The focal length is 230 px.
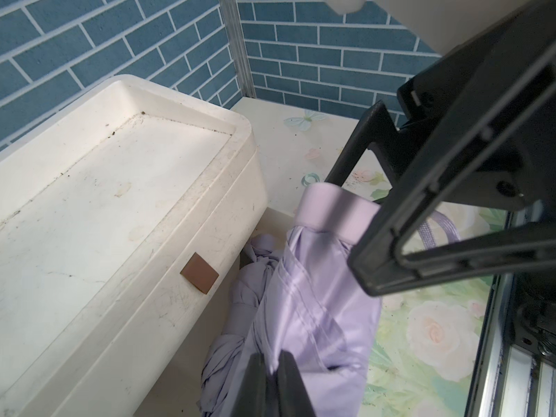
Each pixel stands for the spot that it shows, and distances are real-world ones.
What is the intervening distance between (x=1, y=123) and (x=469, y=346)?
2.514 ft

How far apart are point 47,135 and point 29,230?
8.9 centimetres

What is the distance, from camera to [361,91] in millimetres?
619

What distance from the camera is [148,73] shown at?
53.5 cm

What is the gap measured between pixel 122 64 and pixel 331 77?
19.00 inches

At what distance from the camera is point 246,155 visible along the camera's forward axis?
0.702 ft

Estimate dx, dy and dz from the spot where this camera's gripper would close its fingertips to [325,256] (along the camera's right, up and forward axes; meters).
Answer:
(0.024, 0.036, 0.010)

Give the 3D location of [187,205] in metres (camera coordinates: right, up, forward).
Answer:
(-0.069, 0.001, 0.176)

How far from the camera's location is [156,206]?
19.2 centimetres

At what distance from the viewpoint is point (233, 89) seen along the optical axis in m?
0.758

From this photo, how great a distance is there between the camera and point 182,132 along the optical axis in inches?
9.90

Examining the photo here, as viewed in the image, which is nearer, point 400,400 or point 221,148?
point 221,148

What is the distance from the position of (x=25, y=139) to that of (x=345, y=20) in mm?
594

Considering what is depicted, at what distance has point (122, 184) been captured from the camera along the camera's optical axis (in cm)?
21.6

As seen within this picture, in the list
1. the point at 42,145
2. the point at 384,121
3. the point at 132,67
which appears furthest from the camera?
the point at 132,67

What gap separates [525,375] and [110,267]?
1.538ft

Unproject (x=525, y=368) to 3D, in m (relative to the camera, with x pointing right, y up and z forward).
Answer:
(0.307, -0.186, 0.289)

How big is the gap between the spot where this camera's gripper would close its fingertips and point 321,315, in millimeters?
26

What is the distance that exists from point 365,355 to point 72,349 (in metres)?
0.158

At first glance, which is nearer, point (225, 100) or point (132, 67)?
point (132, 67)

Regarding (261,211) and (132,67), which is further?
(132,67)

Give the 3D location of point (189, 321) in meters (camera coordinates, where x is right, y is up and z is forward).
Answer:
(-0.079, -0.095, 0.200)

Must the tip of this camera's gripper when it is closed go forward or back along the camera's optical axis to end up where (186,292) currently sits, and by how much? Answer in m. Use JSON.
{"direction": "forward", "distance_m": 0.093}

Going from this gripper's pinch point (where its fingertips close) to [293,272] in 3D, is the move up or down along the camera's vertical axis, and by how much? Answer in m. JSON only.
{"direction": "up", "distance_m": 0.030}

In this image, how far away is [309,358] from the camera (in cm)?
8.5

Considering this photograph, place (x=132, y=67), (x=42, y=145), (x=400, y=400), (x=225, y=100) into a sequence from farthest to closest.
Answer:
1. (x=225, y=100)
2. (x=132, y=67)
3. (x=400, y=400)
4. (x=42, y=145)

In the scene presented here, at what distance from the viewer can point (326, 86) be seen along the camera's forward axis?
658mm
